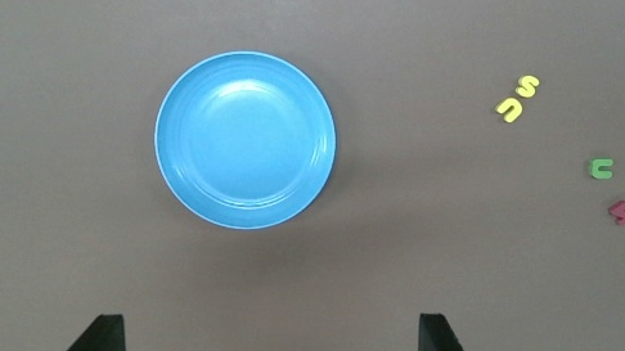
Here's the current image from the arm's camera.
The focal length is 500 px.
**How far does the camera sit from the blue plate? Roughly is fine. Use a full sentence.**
Looking through the camera, the blue plate is about 22 inches away.

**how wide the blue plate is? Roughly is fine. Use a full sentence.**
The blue plate is roughly 8 inches across.

